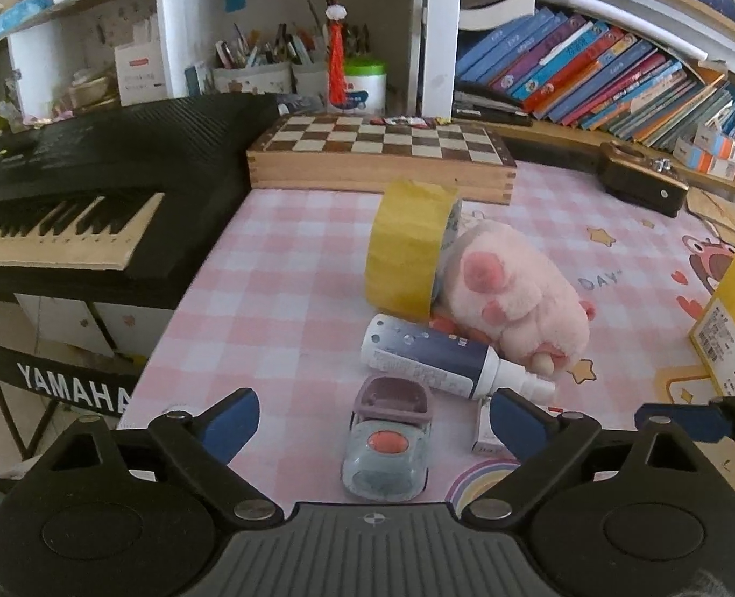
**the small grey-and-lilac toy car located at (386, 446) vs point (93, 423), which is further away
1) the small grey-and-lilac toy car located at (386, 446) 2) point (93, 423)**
1

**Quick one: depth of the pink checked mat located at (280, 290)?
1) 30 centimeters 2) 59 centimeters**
1

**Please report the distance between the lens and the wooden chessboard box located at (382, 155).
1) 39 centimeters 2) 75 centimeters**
1

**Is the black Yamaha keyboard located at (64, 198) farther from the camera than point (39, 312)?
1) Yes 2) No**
2

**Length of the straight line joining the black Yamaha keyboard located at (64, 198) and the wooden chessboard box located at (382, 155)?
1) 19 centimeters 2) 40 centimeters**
2

